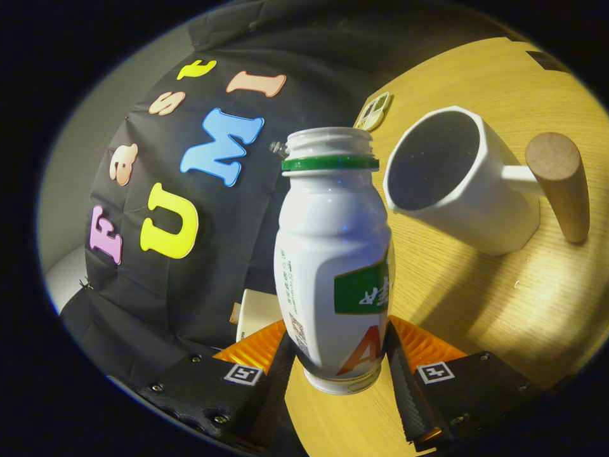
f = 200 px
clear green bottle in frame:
N
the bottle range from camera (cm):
7.5
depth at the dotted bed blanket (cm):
no dotted bed blanket visible
